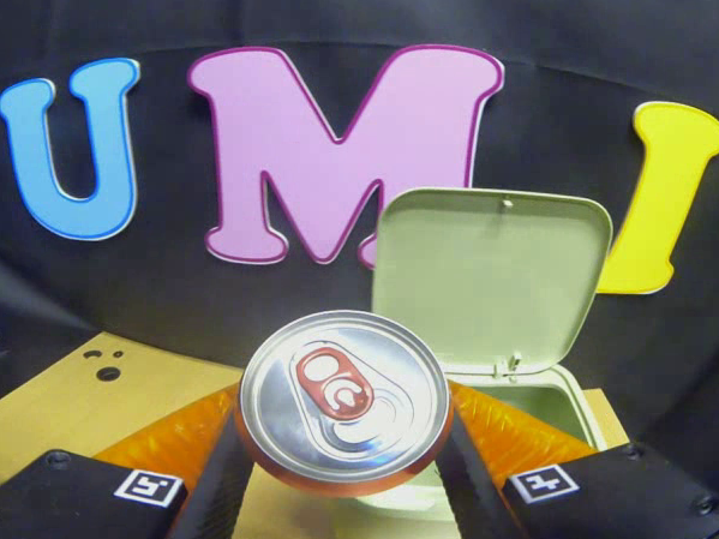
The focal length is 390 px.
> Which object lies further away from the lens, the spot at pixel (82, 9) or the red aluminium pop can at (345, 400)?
The spot at pixel (82, 9).
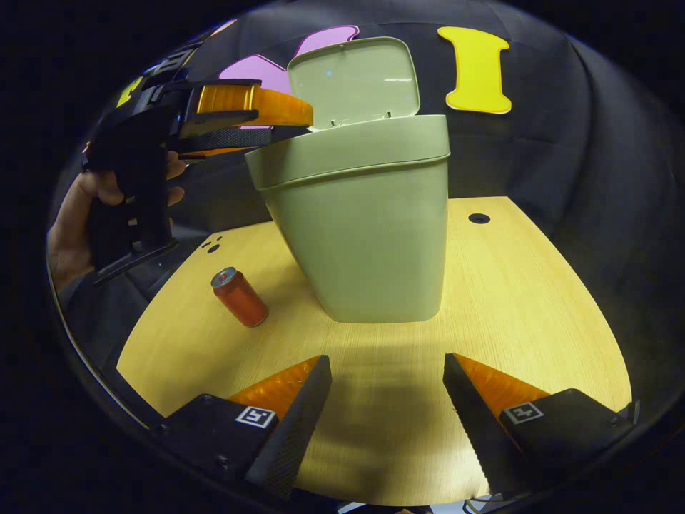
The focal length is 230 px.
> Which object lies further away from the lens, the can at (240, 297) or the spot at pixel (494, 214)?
The spot at pixel (494, 214).
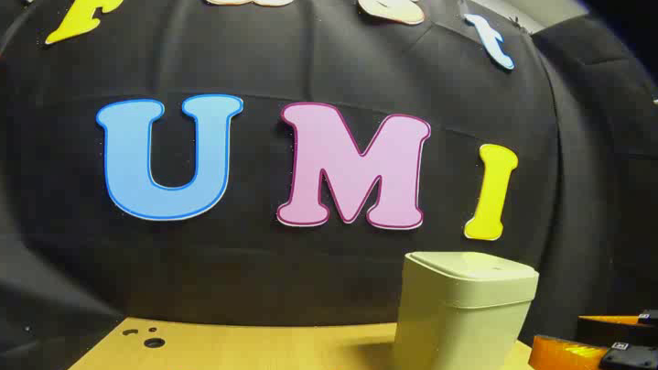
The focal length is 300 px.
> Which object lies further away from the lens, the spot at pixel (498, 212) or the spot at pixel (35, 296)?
The spot at pixel (498, 212).
